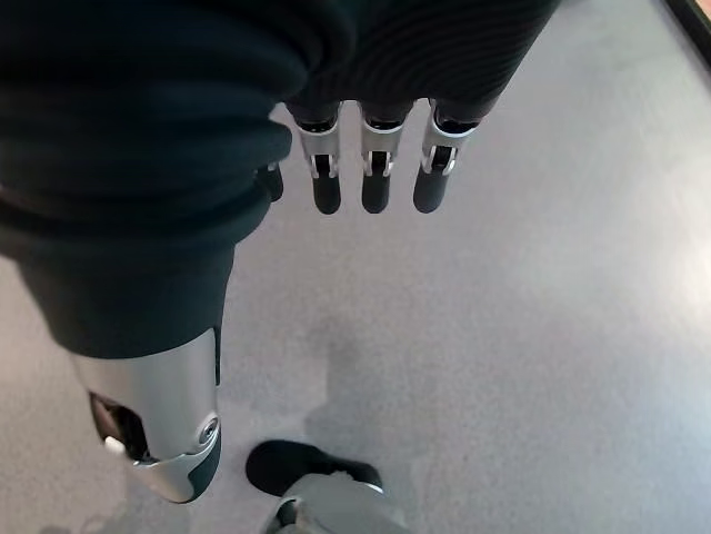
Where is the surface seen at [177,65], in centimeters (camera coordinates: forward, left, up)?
(5.2, 2.4, 3.2)

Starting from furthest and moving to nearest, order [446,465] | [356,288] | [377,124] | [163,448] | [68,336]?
[356,288]
[446,465]
[377,124]
[163,448]
[68,336]

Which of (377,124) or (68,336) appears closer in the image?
(68,336)

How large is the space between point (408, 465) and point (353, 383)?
0.483 ft

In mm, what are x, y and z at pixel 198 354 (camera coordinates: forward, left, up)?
(89, 36, -18)

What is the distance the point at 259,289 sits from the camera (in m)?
0.629

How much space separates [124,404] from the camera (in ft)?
0.285

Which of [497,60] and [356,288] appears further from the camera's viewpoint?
[356,288]

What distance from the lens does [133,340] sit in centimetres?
7.7

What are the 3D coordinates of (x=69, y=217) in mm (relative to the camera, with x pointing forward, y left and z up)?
(61, 47, 11)

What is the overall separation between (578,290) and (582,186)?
24.2cm

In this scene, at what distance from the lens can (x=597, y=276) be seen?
666mm

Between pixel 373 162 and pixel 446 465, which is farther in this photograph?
pixel 446 465

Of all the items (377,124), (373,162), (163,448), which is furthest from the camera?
(373,162)

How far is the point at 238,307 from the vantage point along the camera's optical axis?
2.019 feet

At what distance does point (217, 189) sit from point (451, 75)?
0.062 metres

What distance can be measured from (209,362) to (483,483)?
589mm

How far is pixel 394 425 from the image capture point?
56.3 centimetres

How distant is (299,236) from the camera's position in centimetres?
67.1

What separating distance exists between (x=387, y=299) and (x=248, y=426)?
313 mm

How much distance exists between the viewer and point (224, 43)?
5.3 centimetres

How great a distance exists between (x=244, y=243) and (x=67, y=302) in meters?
0.610

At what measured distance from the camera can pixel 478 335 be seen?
0.618 meters
